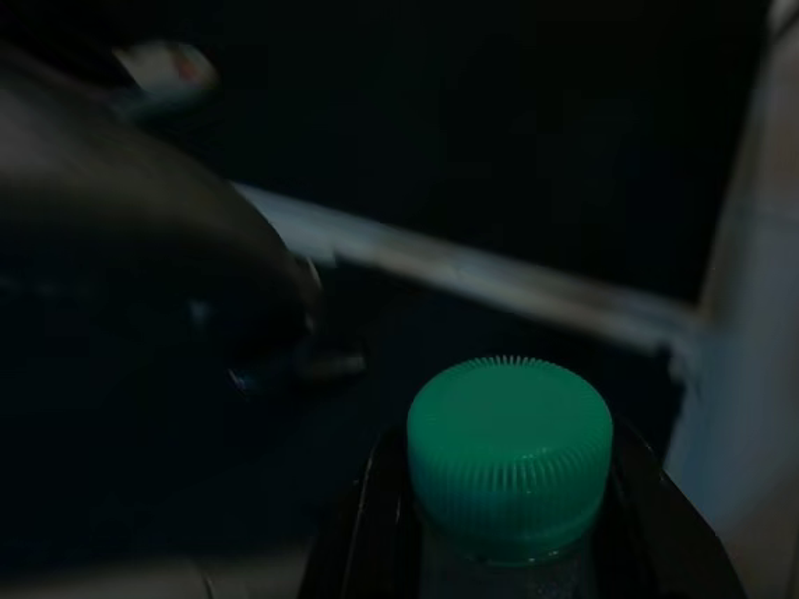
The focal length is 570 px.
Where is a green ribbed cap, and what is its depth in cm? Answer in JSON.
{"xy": [507, 433], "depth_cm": 7.1}
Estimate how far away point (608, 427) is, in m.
0.07
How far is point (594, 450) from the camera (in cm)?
7.0
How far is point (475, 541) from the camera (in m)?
0.07
